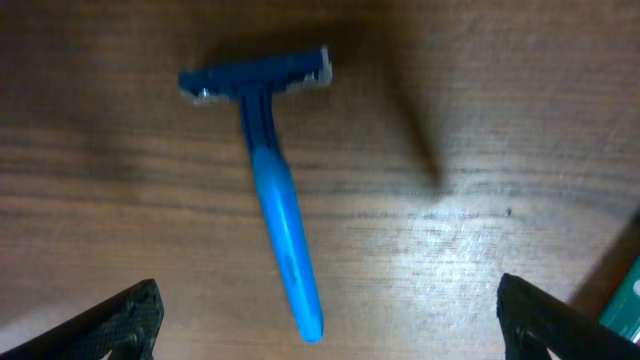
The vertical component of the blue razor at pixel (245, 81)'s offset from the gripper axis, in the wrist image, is 5.8cm up.
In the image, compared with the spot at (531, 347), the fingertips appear higher.
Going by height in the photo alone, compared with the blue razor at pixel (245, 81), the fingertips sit lower.
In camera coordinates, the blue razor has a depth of 9.1cm.
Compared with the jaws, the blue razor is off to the left.
